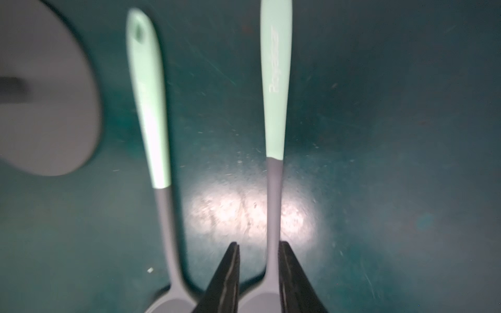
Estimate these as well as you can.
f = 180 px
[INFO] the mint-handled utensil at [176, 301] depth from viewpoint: 169 mm
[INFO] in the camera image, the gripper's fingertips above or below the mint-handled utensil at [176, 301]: above
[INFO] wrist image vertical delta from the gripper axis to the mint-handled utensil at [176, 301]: 108 mm down
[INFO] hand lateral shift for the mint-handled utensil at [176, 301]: 78 mm to the left
